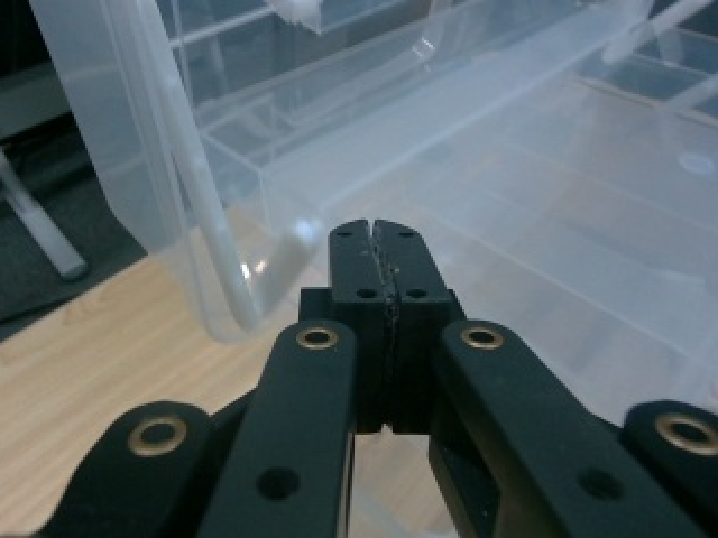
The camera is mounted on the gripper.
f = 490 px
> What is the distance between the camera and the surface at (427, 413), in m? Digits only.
0.091
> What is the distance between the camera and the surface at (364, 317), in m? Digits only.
0.086
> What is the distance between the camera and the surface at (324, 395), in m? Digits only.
0.064
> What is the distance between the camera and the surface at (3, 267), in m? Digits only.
1.295
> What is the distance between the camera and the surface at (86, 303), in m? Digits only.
0.357
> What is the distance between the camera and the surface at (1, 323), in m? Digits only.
1.163
